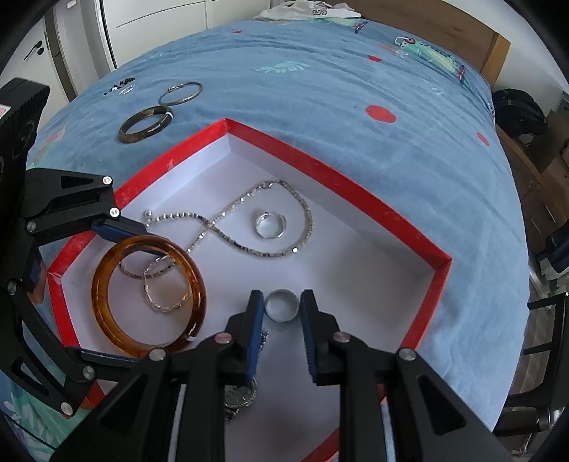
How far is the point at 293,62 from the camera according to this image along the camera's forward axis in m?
0.316

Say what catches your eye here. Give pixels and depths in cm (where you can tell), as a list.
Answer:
- wooden headboard [444, 21]
- watch [242, 395]: 9.4 cm
- amber bangle [149, 295]
- twisted silver bracelet [166, 302]
- wide silver ring [282, 304]
- silver chain [248, 227]

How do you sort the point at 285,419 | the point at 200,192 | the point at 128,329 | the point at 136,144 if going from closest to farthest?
the point at 285,419 → the point at 128,329 → the point at 200,192 → the point at 136,144

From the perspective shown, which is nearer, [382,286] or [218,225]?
[382,286]

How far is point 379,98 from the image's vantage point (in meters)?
0.261

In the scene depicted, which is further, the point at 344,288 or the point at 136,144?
the point at 136,144

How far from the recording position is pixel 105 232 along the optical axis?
0.345 feet

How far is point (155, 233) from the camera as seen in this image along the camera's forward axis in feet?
0.477

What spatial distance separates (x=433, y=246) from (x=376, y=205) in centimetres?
4.3

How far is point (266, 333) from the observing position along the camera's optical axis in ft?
0.373

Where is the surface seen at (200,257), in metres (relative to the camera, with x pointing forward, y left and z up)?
(0.138, 0.054, -0.012)

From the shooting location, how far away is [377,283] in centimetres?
12.8

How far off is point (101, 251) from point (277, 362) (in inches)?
6.22

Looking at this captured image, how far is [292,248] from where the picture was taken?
0.141 metres

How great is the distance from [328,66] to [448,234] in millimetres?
374

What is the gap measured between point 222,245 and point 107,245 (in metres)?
0.101

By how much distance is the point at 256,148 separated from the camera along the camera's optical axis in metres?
0.162

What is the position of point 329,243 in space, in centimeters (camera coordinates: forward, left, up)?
(14.2, -3.2, -0.3)
